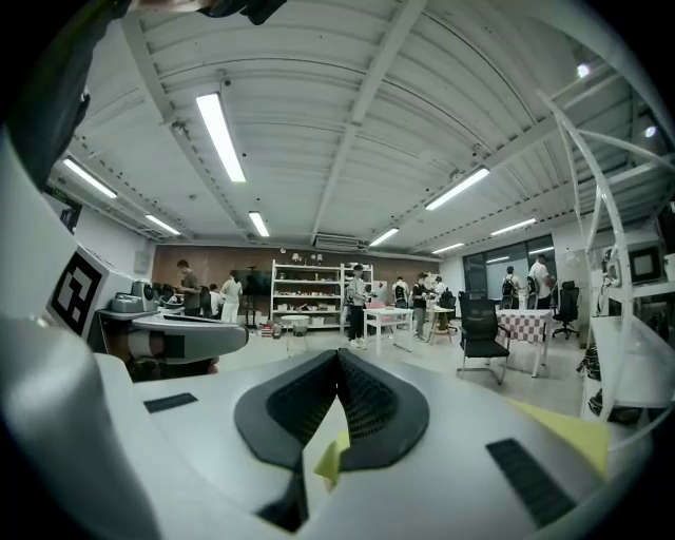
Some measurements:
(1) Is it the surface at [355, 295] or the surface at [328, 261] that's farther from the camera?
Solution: As for the surface at [355, 295] and the surface at [328, 261], the farther away is the surface at [328, 261].
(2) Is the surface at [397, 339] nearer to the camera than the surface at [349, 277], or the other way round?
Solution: Of the two, the surface at [349, 277] and the surface at [397, 339], the one nearest the camera is the surface at [397, 339].
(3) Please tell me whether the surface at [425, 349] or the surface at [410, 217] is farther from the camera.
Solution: Of the two, the surface at [425, 349] and the surface at [410, 217], the farther is the surface at [410, 217].
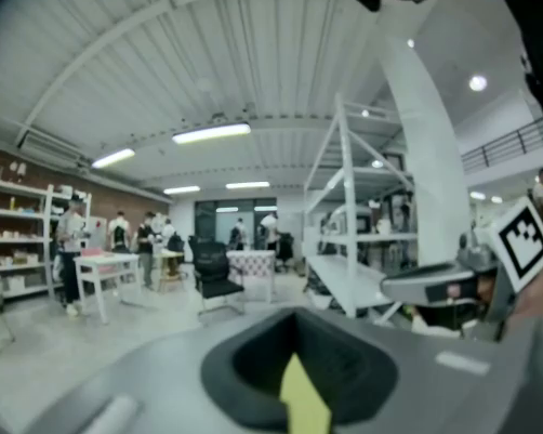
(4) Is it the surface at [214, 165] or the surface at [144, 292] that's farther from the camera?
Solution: As for the surface at [214, 165] and the surface at [144, 292], the farther away is the surface at [214, 165].
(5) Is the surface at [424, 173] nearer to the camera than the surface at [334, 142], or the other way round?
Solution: Of the two, the surface at [334, 142] and the surface at [424, 173], the one nearest the camera is the surface at [424, 173].
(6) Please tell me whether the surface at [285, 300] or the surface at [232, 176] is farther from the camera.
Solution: Of the two, the surface at [285, 300] and the surface at [232, 176], the farther is the surface at [232, 176].
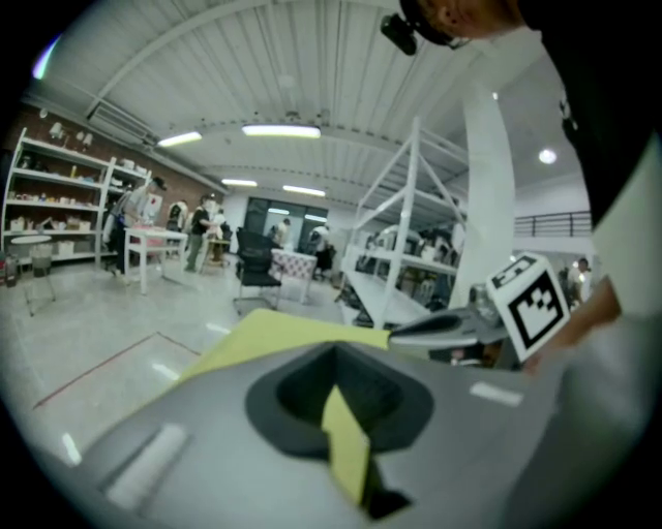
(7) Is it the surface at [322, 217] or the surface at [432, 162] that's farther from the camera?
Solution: As for the surface at [322, 217] and the surface at [432, 162], the farther away is the surface at [322, 217].
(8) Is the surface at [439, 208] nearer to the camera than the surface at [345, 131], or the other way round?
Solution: Of the two, the surface at [345, 131] and the surface at [439, 208], the one nearest the camera is the surface at [439, 208].
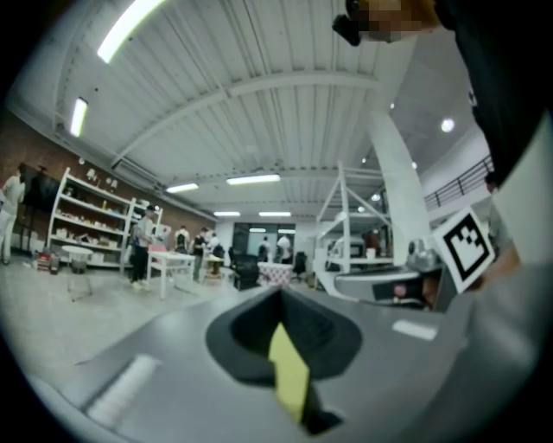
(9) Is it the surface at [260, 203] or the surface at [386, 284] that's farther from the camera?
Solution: As for the surface at [260, 203] and the surface at [386, 284], the farther away is the surface at [260, 203].
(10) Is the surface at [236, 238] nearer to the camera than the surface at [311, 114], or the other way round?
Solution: Of the two, the surface at [311, 114] and the surface at [236, 238], the one nearest the camera is the surface at [311, 114].
